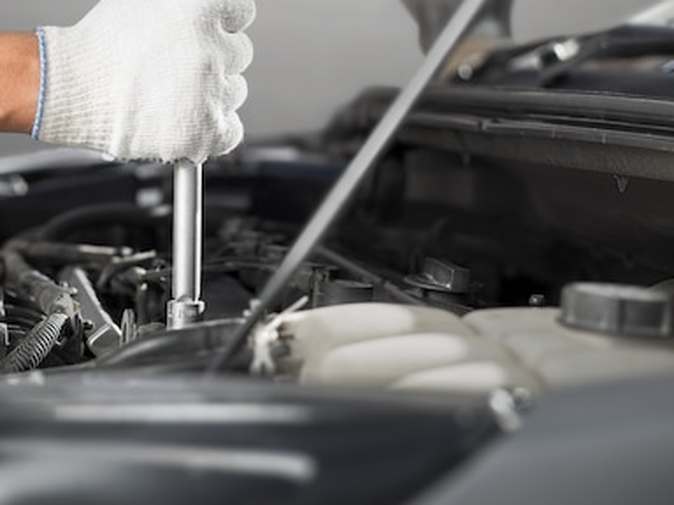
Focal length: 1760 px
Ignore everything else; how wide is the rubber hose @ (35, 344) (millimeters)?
Approximately 18 millimeters
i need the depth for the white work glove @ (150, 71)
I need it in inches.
Approximately 43.2 inches
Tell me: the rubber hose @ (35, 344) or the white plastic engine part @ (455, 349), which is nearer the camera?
The white plastic engine part
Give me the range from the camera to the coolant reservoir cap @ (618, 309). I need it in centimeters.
Approximately 91.3 centimeters
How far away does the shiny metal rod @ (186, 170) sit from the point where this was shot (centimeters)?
Approximately 111.8 centimeters
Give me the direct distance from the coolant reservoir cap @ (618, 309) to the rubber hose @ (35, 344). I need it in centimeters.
Approximately 37.8 centimeters
